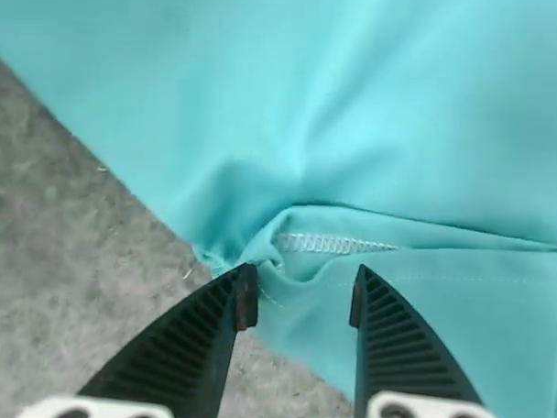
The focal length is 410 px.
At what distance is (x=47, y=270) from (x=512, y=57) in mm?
172

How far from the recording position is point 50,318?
6.07 inches

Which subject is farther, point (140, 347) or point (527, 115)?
point (527, 115)

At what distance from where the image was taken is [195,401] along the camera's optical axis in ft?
0.271

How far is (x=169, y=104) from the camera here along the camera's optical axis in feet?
0.428

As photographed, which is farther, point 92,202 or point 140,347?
point 92,202

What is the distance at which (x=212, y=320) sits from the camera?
0.104 m

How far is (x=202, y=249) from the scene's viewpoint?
0.457 feet

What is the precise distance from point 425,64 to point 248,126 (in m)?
0.059

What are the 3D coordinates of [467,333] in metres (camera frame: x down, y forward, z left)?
(0.043, 0.148, -0.066)

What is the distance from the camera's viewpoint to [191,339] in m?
0.096

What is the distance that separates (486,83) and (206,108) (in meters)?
0.089

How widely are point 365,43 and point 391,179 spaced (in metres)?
0.044

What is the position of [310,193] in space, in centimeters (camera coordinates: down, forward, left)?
(-0.5, 14.0, -1.1)

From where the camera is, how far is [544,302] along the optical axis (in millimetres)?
146

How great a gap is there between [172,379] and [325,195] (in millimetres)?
78

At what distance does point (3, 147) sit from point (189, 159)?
6.3 cm

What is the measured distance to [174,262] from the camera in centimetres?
15.0

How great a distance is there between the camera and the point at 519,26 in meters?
0.130

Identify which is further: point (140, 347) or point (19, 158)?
point (19, 158)

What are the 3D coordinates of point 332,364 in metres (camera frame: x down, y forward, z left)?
(0.057, 0.155, -0.020)
